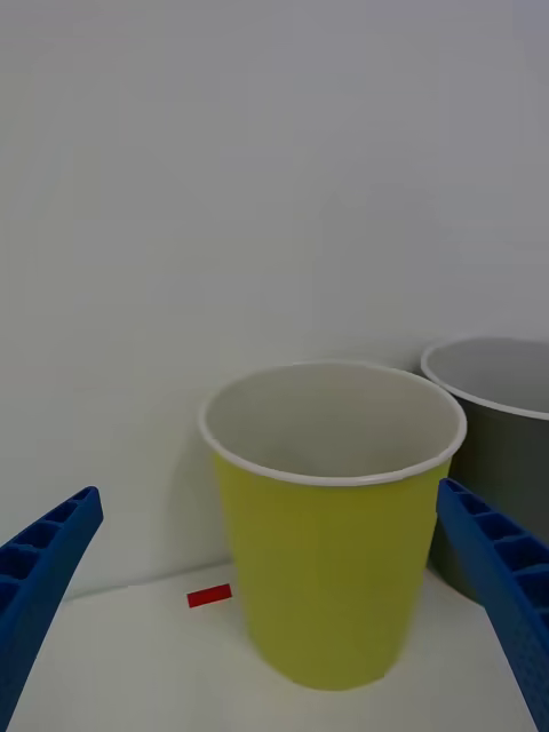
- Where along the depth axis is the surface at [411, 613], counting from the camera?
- I'd estimate 38.2 centimetres.
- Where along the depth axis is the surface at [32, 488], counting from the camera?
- I'd estimate 42.6 centimetres.
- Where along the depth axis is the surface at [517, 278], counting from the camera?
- I'd estimate 50.2 centimetres.
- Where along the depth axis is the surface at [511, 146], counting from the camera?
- I'd estimate 44.8 centimetres.
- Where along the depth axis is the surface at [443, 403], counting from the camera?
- I'd estimate 37.6 centimetres.
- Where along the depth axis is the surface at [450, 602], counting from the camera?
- I'd estimate 45.1 centimetres.
